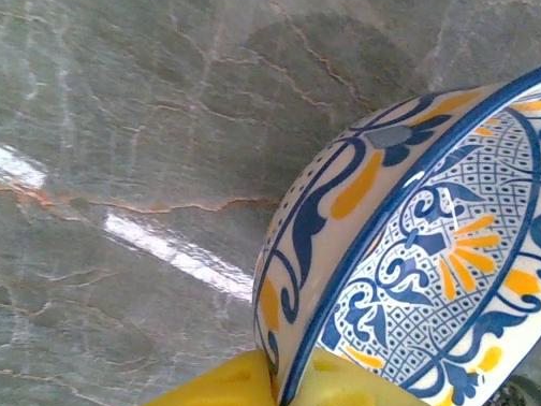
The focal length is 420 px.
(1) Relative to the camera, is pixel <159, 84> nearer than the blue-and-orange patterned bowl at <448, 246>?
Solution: Yes.
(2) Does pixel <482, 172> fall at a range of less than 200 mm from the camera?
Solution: Yes.
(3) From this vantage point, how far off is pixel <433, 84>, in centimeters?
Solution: Relative to the camera, pixel <433, 84> sits at a depth of 14.1 cm.
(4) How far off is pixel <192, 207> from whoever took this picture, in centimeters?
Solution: Pixel <192, 207> is at a depth of 14.0 cm.
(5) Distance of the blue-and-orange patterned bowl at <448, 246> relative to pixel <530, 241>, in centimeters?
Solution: The direct distance between pixel <530, 241> and the blue-and-orange patterned bowl at <448, 246> works out to 2.6 cm.
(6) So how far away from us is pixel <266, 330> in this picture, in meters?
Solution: In this image, the depth of pixel <266, 330> is roughly 0.081 m.
